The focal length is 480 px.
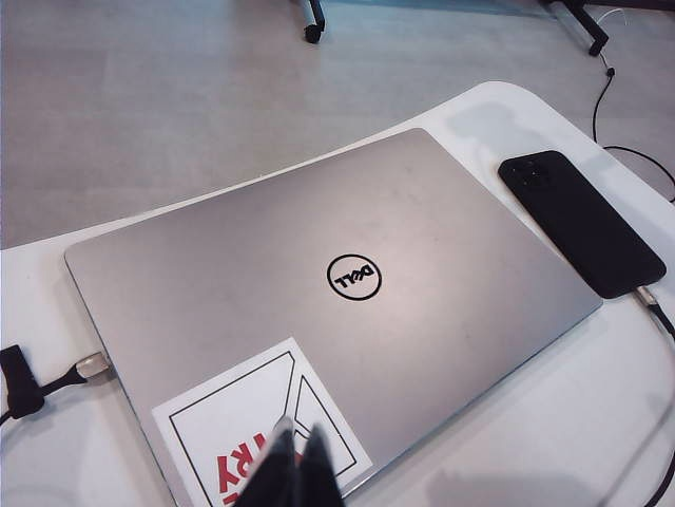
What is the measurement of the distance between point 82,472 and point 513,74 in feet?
6.780

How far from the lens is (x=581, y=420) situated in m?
0.331

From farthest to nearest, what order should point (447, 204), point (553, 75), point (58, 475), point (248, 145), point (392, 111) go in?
point (553, 75) > point (392, 111) > point (248, 145) > point (447, 204) > point (58, 475)

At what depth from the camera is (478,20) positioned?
218.7cm

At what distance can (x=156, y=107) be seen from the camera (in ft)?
4.836

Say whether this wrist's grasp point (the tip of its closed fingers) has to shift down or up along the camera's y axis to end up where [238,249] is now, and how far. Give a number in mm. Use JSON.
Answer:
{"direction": "up", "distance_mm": 42}

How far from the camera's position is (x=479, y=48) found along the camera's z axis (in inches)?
80.17

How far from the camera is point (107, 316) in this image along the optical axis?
0.296 metres

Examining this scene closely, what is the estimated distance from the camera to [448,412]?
298mm

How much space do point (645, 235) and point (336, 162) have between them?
0.991 ft

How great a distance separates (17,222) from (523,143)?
1.163 metres

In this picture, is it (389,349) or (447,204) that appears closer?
(389,349)

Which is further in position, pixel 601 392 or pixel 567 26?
pixel 567 26

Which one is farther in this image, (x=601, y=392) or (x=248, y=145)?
(x=248, y=145)

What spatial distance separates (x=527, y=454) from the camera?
0.309 meters

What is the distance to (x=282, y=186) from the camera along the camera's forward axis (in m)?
0.387

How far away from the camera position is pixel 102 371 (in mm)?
285

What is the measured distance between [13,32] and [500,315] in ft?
6.238

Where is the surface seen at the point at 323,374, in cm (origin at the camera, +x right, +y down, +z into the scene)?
(-1.4, 7.4, 29.7)

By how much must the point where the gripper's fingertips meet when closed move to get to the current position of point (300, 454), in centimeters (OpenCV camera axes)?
(-1.7, 7.3, 17.3)

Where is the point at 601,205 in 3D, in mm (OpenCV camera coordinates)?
(241, -47, 455)

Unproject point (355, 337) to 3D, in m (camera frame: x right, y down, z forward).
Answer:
(0.006, 0.055, 0.317)

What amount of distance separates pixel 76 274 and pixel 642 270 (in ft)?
1.443

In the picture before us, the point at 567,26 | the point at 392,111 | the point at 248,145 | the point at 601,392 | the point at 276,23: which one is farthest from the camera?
the point at 567,26

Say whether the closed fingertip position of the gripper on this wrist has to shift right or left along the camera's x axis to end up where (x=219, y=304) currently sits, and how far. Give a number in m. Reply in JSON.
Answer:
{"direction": "left", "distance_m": 0.074}

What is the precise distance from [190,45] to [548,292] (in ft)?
5.526

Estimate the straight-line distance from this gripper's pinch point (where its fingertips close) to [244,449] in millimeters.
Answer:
188
